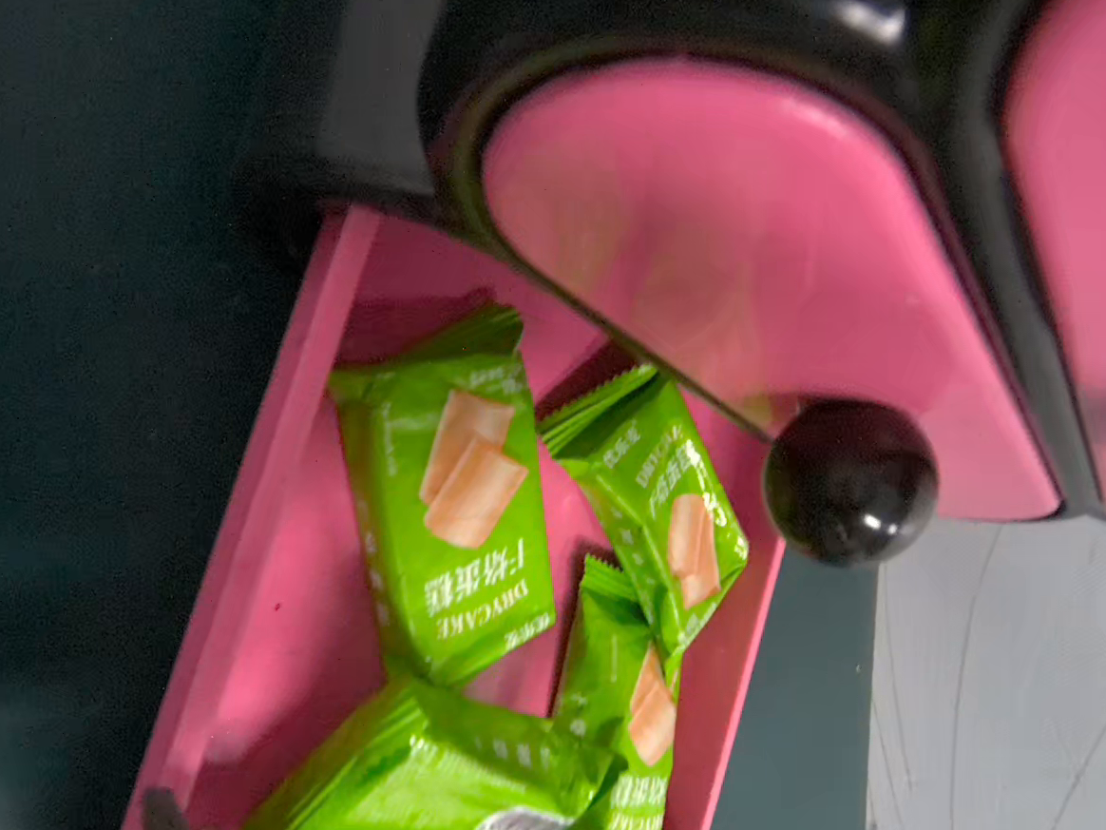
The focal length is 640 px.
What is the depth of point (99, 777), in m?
0.120
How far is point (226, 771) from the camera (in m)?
0.128
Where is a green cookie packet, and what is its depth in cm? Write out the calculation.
Pixel: (436, 415)
Edges: (422, 345), (489, 666)
Size in the image = √((489 − 422)² + (666 − 345)²) = 328 px
Real size ≈ 6.8 cm
Distance = focal length × real size / size in the image = 640 × 6.8 / 328 = 13.3 cm
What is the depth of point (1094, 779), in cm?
38.7
